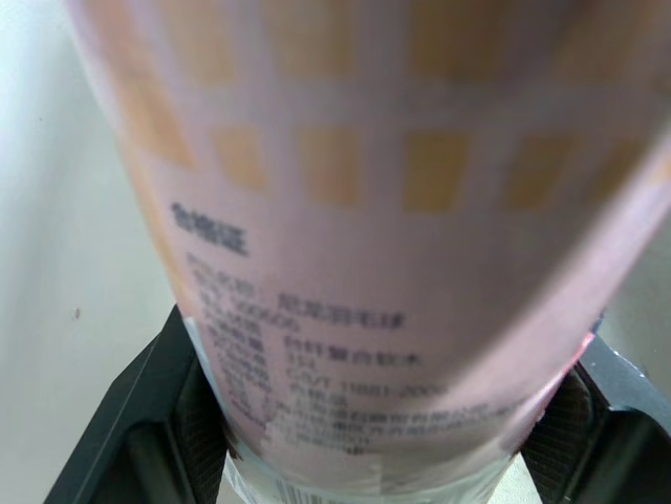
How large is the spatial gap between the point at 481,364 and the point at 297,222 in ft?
0.100

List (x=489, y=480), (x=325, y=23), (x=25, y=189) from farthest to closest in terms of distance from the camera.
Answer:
1. (x=25, y=189)
2. (x=489, y=480)
3. (x=325, y=23)

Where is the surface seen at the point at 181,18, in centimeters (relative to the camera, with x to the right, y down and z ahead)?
(-1.6, -2.4, 4.1)

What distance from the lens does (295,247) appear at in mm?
46

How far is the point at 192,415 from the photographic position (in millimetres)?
62

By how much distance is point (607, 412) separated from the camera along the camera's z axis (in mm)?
59

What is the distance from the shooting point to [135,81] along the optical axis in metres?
0.046

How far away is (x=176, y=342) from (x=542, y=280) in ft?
0.181

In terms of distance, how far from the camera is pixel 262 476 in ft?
0.223

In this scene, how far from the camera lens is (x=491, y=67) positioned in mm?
38

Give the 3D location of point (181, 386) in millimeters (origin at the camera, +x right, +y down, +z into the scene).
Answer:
(-23, 20, 61)

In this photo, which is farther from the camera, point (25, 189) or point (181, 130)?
point (25, 189)

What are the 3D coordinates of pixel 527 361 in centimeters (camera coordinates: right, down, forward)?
(2.6, 1.5, 5.6)

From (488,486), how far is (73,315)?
0.132m

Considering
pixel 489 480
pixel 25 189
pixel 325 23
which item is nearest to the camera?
pixel 325 23

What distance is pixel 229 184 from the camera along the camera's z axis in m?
0.045

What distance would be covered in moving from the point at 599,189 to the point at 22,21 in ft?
0.765

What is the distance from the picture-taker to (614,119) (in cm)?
4.2

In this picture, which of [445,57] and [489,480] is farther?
[489,480]

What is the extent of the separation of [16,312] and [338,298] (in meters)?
0.141

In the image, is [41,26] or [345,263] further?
[41,26]

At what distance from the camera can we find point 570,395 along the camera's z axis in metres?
0.063
